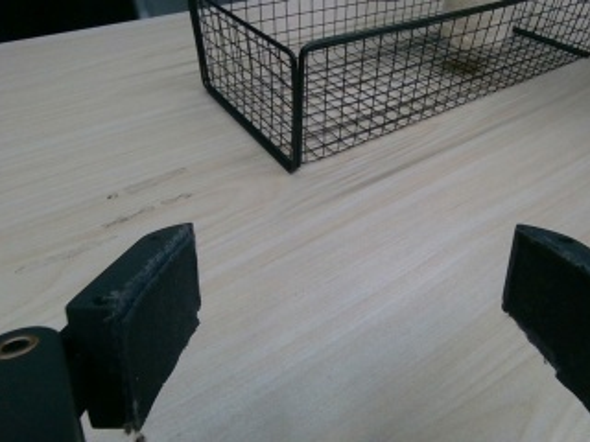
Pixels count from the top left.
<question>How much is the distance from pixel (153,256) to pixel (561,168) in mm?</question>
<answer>285 millimetres</answer>
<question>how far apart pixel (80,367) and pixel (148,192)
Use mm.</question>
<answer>203 millimetres</answer>
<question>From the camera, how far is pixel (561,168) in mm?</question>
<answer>266 millimetres</answer>
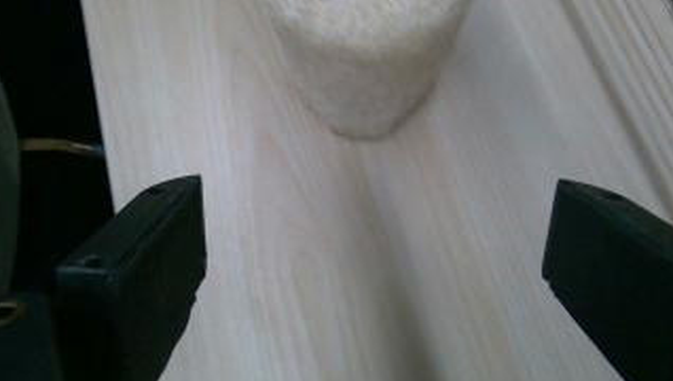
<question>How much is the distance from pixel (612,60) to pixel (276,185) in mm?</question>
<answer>145 millimetres</answer>
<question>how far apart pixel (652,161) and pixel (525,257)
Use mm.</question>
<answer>61 millimetres</answer>
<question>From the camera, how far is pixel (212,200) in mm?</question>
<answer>192 millimetres</answer>
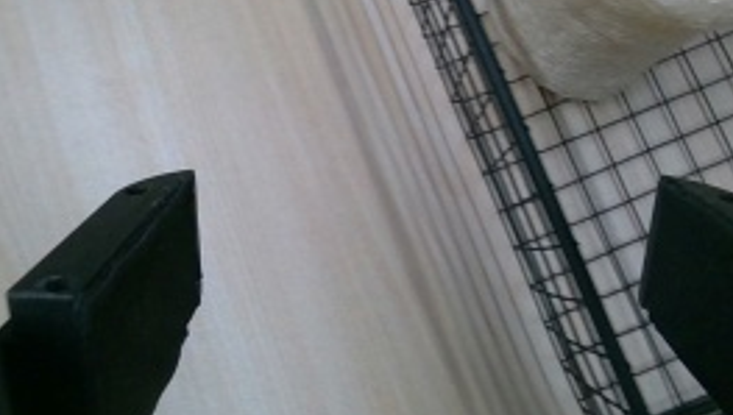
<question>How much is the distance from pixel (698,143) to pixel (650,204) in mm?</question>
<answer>27 millimetres</answer>
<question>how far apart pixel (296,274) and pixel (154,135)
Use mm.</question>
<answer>72 millimetres</answer>
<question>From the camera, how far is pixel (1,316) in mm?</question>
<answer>213 millimetres</answer>
